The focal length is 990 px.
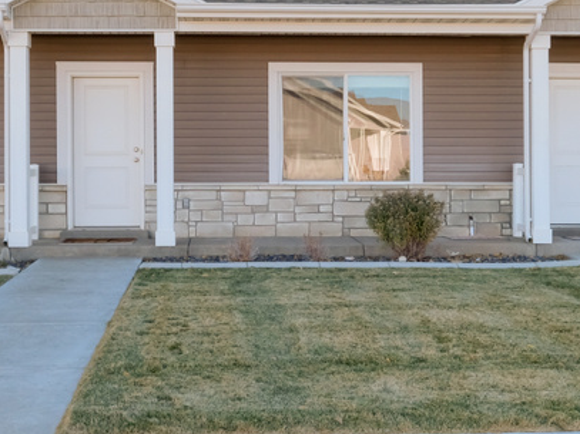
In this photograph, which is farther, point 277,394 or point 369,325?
point 369,325

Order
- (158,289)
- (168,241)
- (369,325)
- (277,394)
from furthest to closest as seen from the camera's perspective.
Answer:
(168,241) > (158,289) > (369,325) > (277,394)

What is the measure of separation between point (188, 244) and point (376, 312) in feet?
15.0

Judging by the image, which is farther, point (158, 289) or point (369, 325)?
point (158, 289)

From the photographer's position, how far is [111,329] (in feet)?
25.5

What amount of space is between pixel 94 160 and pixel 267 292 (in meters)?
4.75

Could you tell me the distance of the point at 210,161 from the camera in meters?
13.3

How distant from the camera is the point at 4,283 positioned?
10097 millimetres

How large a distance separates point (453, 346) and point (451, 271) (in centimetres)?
387

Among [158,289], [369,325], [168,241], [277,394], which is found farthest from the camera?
[168,241]

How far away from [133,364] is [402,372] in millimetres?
1733

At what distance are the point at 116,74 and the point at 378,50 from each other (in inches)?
139

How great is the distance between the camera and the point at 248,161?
525 inches

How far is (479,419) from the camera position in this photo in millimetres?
5388

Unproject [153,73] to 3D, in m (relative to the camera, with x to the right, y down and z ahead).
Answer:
(-1.83, -1.93, 13.21)

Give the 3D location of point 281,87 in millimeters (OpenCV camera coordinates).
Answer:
(-114, -1751, 13308)

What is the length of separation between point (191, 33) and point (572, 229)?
574 centimetres

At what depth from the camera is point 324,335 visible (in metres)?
7.50

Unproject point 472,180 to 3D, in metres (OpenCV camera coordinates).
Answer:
(2.48, -0.51, 13.50)

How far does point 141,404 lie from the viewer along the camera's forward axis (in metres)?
5.63

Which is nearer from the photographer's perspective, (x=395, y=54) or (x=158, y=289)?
(x=158, y=289)

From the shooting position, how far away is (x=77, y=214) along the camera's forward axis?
1333 centimetres

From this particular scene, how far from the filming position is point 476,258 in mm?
11873
